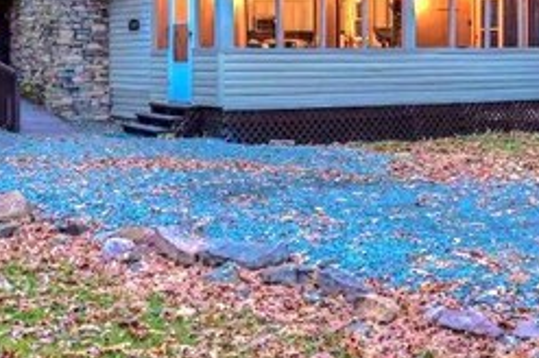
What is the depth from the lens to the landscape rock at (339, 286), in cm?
584.0
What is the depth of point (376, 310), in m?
5.42
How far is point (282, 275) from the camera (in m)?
6.10
